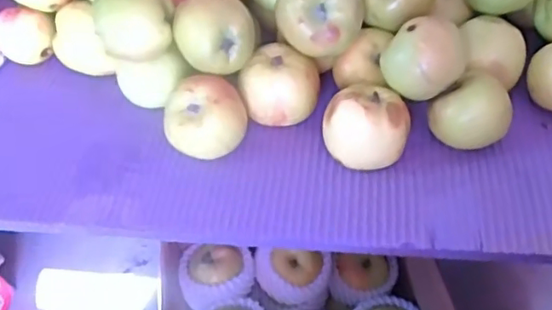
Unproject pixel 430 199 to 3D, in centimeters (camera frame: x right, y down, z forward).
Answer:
(11.3, 3.3, 43.2)

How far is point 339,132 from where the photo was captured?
0.427 meters

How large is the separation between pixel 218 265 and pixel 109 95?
21.4 cm

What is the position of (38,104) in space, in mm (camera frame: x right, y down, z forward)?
(-212, -45, 527)

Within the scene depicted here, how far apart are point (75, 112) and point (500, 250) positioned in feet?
1.190

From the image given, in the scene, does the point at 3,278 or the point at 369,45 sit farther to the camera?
the point at 3,278

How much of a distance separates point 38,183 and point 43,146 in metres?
0.039

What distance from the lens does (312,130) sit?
18.62 inches

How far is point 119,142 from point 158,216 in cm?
8.7

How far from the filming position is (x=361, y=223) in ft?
1.394

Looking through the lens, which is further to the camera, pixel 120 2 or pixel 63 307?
pixel 63 307

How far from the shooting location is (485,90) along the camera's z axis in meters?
0.424

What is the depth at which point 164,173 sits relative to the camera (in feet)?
1.542

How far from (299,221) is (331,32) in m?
0.140

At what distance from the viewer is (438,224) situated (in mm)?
418

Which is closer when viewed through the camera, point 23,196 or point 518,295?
point 23,196

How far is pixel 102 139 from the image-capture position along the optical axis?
0.495m

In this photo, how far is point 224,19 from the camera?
1.416ft

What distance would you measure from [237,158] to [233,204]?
0.042 meters

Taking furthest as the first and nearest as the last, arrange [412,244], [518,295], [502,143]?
[518,295]
[502,143]
[412,244]

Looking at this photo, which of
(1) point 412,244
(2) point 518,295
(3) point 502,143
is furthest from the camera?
(2) point 518,295

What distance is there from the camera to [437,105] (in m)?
0.434

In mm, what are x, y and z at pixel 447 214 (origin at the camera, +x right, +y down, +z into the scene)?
(123, 42, 422)
